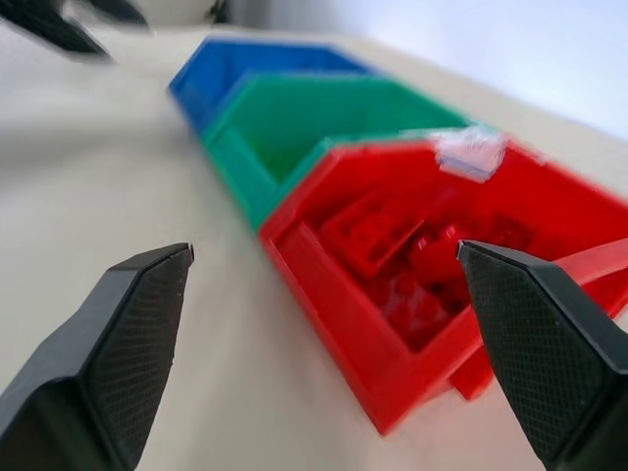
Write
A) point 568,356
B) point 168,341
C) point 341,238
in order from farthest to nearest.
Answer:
1. point 341,238
2. point 168,341
3. point 568,356

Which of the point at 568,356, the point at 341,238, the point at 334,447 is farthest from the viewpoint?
the point at 341,238

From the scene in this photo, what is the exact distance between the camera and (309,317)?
0.192 m

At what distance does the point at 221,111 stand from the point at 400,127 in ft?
0.489

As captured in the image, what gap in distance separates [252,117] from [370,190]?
0.396ft

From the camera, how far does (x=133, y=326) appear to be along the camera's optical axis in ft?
0.223

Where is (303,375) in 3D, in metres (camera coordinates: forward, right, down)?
(0.181, -0.002, 0.066)

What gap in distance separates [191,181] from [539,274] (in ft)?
0.893

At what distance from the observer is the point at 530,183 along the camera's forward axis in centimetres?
25.0

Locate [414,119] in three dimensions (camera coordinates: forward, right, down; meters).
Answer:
(0.318, 0.087, -0.094)

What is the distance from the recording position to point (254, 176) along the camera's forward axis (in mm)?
238

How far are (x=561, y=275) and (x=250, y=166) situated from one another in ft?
0.643

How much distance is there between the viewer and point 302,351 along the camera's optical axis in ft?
0.632

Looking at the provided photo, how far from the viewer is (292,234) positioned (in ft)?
0.679

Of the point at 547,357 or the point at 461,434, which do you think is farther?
the point at 461,434

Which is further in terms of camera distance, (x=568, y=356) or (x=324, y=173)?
(x=324, y=173)

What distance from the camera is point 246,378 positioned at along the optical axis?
17.6cm

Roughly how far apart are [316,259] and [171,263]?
4.45 inches

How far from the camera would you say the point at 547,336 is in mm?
67

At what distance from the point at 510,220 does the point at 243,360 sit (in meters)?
0.196

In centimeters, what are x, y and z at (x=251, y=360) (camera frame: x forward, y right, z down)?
(18.4, -2.7, 6.0)

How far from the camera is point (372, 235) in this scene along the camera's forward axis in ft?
0.653

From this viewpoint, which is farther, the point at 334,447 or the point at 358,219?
the point at 358,219
